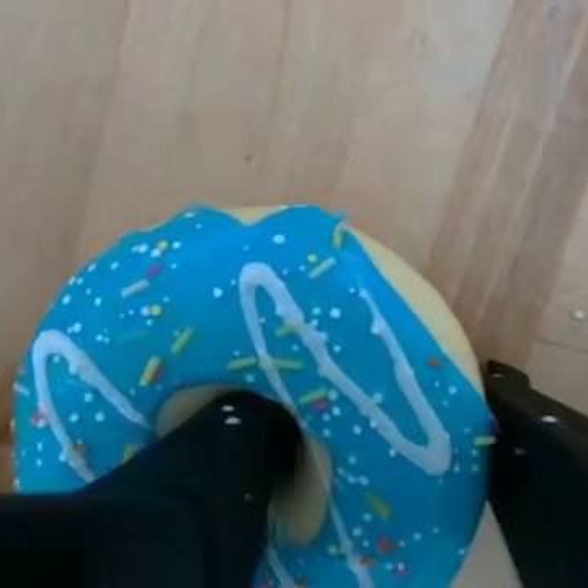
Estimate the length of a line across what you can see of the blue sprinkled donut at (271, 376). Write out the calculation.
True size ≈ 7.8 cm
Edges: (13, 396), (484, 396)
Apparent size = 484 − 13 = 471 px
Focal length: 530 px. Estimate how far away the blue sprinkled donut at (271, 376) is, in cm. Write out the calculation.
Depth = focal length × true size / apparent size = 530 × 7.8 / 471 = 8.8 cm
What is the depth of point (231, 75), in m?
0.097
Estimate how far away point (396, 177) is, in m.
0.097
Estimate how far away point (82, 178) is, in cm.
10.1
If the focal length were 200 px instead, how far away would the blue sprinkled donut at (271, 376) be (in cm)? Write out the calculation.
Depth = focal length × true size / apparent size = 200 × 7.8 / 471 = 3.3 cm
